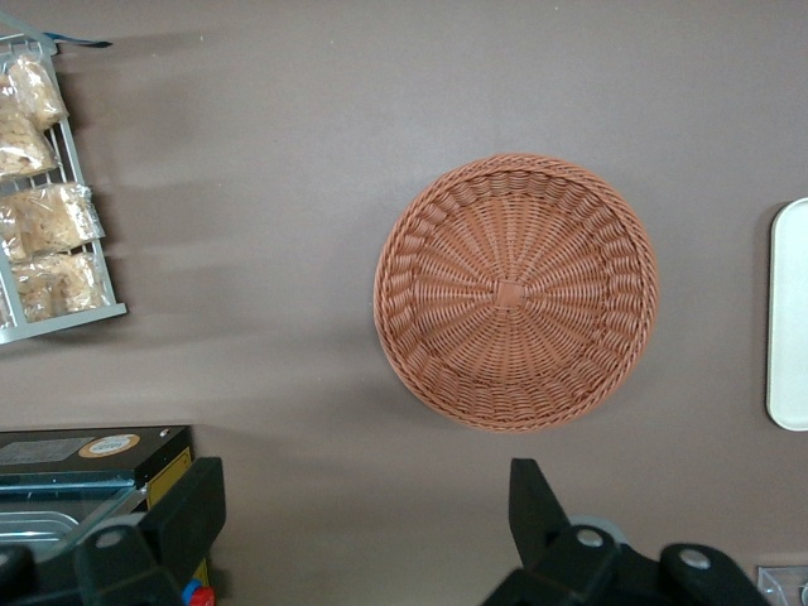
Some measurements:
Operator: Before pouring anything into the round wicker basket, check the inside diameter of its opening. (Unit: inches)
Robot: 10.8
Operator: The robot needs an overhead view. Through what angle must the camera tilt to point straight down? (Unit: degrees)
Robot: 9
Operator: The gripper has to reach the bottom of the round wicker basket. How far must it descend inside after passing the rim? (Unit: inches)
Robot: 1.8
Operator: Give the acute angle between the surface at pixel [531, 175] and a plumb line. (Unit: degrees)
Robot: 26
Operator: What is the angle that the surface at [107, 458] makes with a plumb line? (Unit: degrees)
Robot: 2
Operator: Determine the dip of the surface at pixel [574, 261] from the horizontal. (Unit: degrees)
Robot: 0
